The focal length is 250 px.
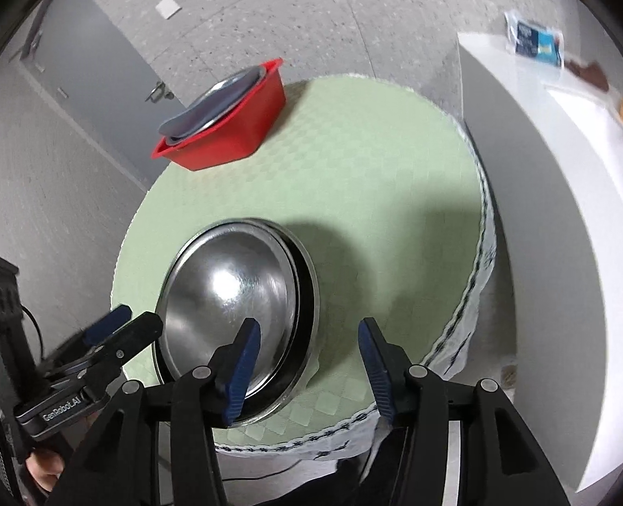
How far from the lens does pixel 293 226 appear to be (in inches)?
9.35

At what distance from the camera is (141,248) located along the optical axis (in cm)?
35.5

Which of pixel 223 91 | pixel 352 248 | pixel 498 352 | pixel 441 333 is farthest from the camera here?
pixel 498 352

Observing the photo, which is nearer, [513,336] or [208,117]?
[208,117]

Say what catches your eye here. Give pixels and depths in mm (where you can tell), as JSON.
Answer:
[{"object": "red bin", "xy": [231, 130], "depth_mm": 273}, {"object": "tissue pack", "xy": [533, 36]}, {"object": "green checked mat", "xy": [353, 175], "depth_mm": 239}, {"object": "white counter", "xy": [556, 195]}]

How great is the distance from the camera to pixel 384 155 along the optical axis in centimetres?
23.4

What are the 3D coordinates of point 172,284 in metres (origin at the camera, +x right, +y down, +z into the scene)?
(-0.106, 0.024, 0.171)

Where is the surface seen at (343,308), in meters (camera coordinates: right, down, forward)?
(0.024, 0.041, 0.180)

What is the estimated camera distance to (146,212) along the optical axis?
40.8cm

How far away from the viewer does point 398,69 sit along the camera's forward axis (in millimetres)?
659

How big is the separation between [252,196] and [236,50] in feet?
2.621

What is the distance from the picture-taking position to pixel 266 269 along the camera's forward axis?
0.494 ft

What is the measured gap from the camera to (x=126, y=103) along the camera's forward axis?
949 mm

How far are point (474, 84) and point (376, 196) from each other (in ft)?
2.302

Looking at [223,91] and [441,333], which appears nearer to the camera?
[441,333]

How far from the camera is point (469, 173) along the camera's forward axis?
18.8 cm

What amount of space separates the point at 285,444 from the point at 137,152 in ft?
6.188

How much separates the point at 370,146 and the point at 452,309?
0.186m
